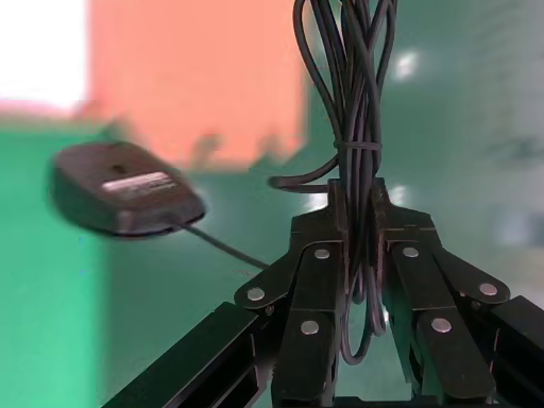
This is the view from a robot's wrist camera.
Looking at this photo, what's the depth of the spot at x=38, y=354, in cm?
About 37.0 cm.
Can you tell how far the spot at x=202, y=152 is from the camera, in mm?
About 458 mm.
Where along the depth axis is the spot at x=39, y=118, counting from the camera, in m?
About 0.353 m.
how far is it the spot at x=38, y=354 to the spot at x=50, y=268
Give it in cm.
About 6.5 cm.
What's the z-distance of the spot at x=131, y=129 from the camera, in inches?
About 15.9 in.
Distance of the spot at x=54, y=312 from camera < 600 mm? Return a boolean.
True
